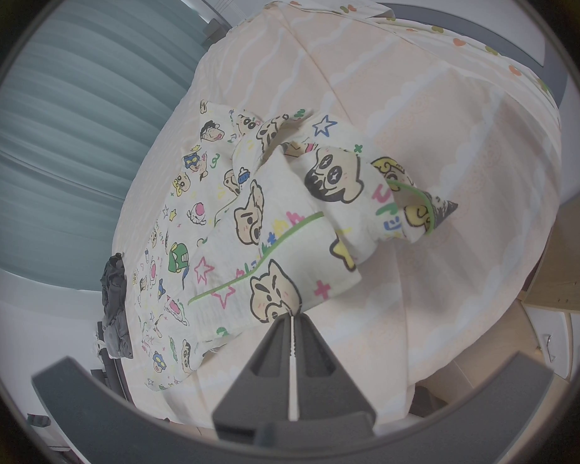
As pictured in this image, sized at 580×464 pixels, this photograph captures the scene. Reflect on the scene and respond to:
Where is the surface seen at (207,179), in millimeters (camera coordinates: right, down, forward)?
(-119, -76, 213)

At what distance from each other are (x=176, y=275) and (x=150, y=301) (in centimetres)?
17.7

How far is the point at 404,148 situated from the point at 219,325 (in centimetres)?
19.8

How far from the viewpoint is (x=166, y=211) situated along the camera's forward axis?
279 mm

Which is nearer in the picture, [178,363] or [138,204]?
[178,363]

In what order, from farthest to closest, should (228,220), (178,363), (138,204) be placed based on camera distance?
1. (138,204)
2. (178,363)
3. (228,220)

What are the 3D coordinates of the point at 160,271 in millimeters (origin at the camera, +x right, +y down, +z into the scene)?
(-256, 80, 264)

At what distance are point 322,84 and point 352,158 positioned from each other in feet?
0.423

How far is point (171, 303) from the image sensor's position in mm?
192

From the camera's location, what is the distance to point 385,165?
0.102 meters

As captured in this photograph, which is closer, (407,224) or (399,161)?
(407,224)

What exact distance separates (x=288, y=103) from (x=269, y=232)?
165 millimetres

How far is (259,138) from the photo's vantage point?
0.150m

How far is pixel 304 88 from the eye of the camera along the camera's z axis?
146 mm

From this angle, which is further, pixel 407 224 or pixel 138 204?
pixel 138 204

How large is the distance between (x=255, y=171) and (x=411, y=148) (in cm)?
13.6

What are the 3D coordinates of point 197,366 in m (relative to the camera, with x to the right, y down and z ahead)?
(-0.114, 0.168, 0.149)

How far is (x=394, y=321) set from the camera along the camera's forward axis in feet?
0.288

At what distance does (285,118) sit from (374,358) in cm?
20.7

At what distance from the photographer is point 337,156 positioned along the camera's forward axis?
83 millimetres

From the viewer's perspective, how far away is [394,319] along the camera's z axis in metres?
0.088

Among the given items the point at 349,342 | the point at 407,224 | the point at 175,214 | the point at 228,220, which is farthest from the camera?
the point at 175,214

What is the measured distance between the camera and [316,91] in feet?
0.451
